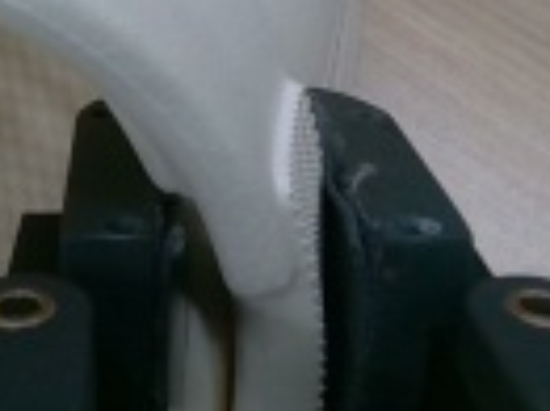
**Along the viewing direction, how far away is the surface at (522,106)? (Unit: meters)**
0.190

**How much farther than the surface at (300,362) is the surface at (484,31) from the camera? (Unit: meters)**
0.110

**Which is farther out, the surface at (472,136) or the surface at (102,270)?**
surface at (472,136)

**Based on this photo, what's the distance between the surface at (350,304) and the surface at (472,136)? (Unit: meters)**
0.114

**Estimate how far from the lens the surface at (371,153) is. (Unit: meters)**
0.091

